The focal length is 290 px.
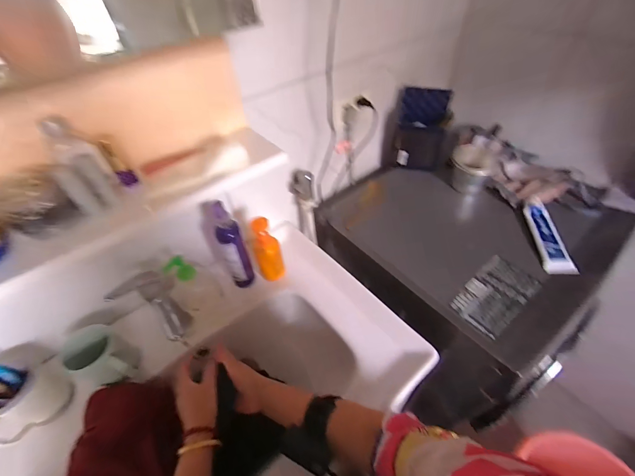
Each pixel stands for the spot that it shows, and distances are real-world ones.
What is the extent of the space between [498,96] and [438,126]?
313 mm

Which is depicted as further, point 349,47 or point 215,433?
point 349,47

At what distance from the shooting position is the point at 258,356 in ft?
2.156

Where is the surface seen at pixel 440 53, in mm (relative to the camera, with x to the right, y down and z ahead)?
(390, -587, 915)

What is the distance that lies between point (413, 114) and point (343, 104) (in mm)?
200

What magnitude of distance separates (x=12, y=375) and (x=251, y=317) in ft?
1.318

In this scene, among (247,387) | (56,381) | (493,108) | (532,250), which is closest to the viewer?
(247,387)

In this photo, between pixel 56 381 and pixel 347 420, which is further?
pixel 56 381

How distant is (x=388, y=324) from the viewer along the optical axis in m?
0.558

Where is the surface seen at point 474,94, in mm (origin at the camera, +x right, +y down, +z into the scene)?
(499, -456, 916)

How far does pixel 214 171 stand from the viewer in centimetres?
43.3

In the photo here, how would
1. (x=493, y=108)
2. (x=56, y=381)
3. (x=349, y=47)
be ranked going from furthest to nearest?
(x=493, y=108) → (x=349, y=47) → (x=56, y=381)

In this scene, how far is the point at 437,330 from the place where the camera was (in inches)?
28.62

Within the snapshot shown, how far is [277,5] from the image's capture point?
49.6 centimetres

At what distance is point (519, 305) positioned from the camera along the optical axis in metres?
0.540

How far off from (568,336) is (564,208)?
308 millimetres

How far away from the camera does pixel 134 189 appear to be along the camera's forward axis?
43.5cm

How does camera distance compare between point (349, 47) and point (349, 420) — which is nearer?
point (349, 420)

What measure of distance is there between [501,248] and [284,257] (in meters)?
0.484

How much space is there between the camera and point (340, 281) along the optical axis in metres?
0.623

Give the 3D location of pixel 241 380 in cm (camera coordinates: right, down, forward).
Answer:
(-12.6, 23.8, 48.1)

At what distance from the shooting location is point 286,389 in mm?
471

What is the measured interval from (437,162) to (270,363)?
2.172ft
